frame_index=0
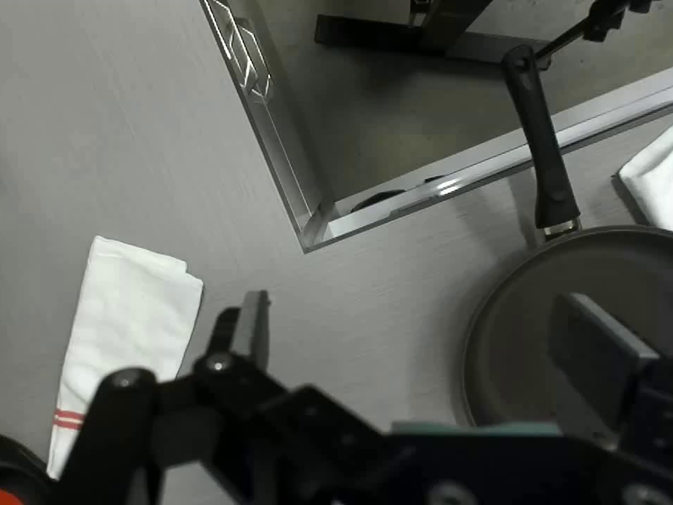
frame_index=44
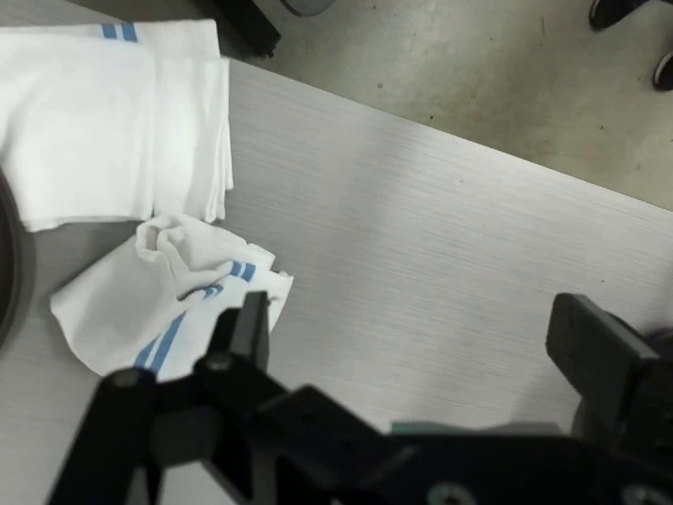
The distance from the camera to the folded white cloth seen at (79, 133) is 39.6 cm.
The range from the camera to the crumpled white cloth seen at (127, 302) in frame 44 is 45.8 cm.
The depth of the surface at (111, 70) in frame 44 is 39.4 cm.
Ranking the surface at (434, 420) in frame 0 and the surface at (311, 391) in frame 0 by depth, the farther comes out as the surface at (434, 420) in frame 0.
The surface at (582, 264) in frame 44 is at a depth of 55.7 cm.
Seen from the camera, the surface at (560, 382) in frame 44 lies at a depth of 59.3 cm.
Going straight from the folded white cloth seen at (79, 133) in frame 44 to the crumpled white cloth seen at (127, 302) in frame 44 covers 15.3 cm.
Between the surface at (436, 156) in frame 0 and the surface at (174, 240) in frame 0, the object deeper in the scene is the surface at (436, 156) in frame 0.
